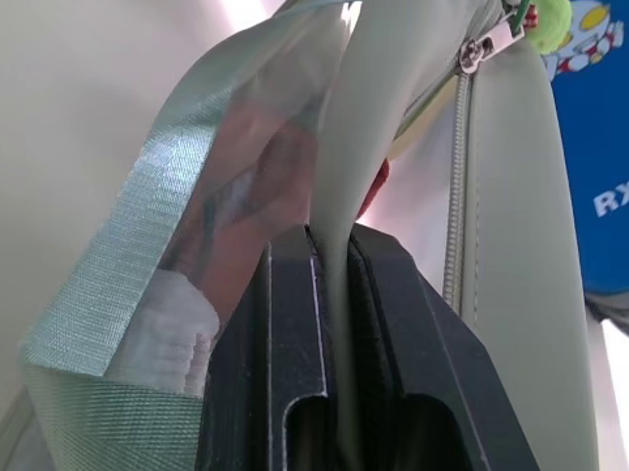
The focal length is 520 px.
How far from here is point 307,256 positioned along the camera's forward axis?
0.248ft

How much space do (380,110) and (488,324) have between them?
0.146 ft

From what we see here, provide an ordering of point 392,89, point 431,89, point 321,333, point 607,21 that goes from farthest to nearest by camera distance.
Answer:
1. point 607,21
2. point 431,89
3. point 392,89
4. point 321,333

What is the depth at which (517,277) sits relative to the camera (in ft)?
0.347

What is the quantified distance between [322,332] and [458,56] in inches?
3.98

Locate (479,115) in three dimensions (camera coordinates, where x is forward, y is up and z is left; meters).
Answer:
(0.133, 0.031, -0.042)

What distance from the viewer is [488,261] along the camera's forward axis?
0.351 feet

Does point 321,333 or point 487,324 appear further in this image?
point 487,324

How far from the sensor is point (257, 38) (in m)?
0.144

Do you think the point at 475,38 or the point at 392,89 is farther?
the point at 475,38

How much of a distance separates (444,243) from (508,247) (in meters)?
0.013

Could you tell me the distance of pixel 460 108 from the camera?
13.3 centimetres

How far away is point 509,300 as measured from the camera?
10.2 centimetres

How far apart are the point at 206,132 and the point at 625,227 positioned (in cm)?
39.6

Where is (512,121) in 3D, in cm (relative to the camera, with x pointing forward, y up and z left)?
(13.3, 2.9, -5.0)

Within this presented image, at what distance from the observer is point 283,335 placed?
0.063 m

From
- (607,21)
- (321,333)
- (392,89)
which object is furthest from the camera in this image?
(607,21)

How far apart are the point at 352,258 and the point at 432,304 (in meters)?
0.014

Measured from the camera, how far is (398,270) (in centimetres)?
7.5

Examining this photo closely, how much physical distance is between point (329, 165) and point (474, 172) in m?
0.047

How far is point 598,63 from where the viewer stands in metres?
0.481

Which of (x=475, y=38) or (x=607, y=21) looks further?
(x=607, y=21)

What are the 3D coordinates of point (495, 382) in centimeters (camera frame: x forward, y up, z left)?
(6.3, -1.7, -2.1)
